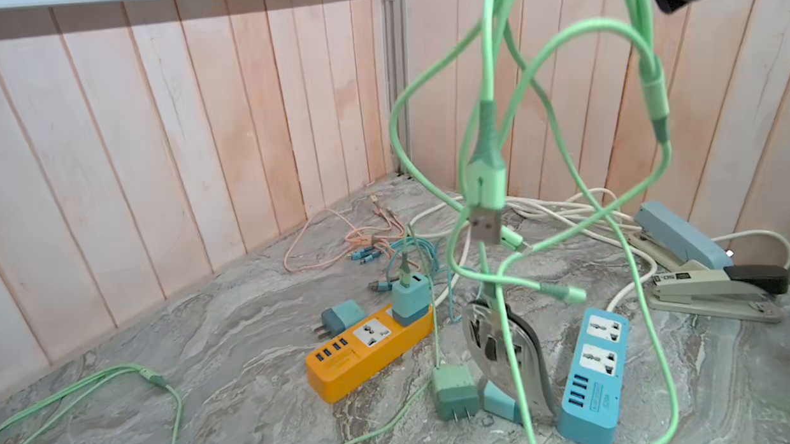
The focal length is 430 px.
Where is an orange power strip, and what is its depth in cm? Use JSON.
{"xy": [364, 350], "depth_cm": 46.2}
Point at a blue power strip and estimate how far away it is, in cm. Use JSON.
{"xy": [588, 416], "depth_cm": 38.4}
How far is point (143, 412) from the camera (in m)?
0.44
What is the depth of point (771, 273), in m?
0.50
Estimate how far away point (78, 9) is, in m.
0.48
